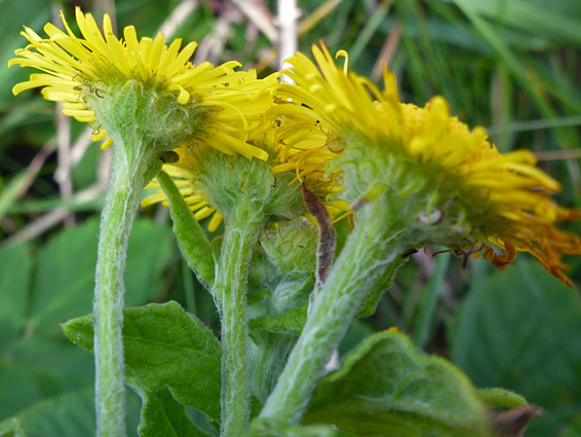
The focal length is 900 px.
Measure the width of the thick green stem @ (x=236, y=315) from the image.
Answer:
Roughly 0.2 cm
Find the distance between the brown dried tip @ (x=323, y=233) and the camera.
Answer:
Roughly 7.9 cm
